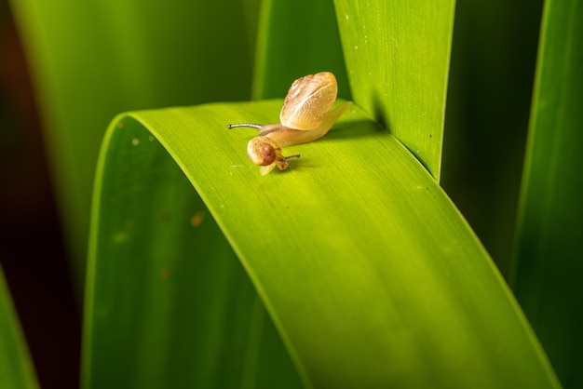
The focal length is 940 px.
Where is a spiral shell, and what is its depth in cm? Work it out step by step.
Location: (308, 100)
Edge pixels: (286, 127), (332, 74)
Size in the image = sqrt((332 - 286)^2 + (127 - 74)^2) = 70 px
True size: about 1.1 cm
Distance = focal length * true size / size in the image = 940 * 1.1 / 70 = 14.8 cm
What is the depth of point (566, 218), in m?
0.146
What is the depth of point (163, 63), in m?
0.183
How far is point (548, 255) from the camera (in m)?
0.149
